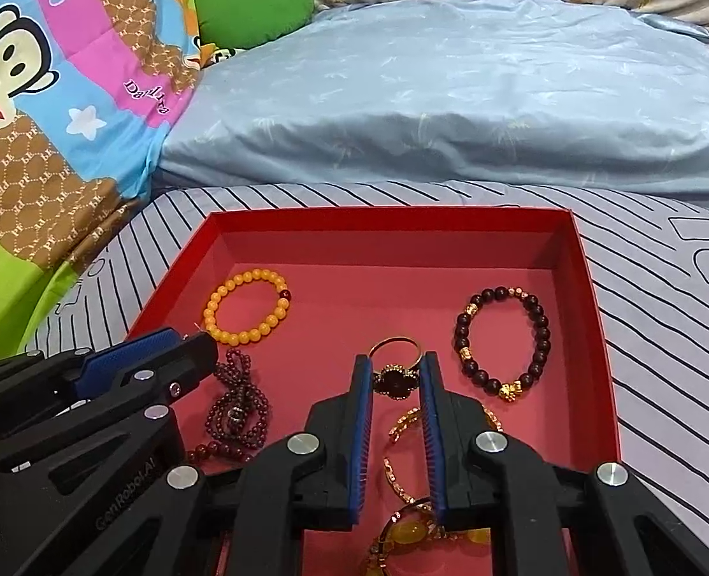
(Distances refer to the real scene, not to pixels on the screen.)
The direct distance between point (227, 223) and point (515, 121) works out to 10.9 inches.
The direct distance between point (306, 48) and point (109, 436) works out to 31.1 inches.
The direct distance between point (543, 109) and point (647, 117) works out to 4.8 inches.
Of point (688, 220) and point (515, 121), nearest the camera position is point (688, 220).
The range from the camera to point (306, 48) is 26.8 inches.
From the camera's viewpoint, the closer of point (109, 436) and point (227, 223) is point (109, 436).
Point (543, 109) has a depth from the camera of 13.1 inches.
